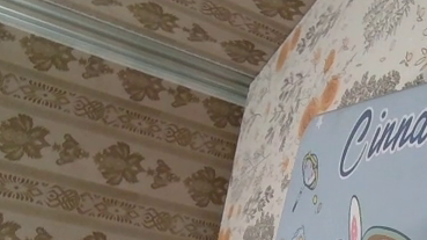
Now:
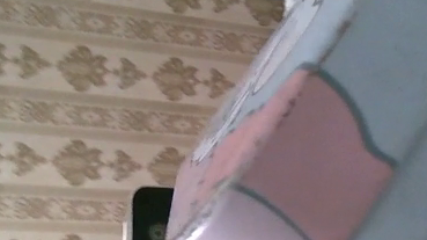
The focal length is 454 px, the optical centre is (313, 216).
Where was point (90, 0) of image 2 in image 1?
[45, 73]
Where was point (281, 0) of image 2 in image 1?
[240, 107]
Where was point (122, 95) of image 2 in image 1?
[56, 171]
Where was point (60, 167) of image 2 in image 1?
out of view
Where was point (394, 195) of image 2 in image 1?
out of view
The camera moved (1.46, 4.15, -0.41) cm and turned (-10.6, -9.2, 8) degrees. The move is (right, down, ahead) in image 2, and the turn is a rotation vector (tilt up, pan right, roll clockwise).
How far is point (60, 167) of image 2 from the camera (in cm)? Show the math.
In image 1: out of view, so can't triangulate
Estimated depth: about 66.7 cm
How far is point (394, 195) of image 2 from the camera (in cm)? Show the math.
In image 1: out of view, so can't triangulate
Estimated depth: about 6.3 cm
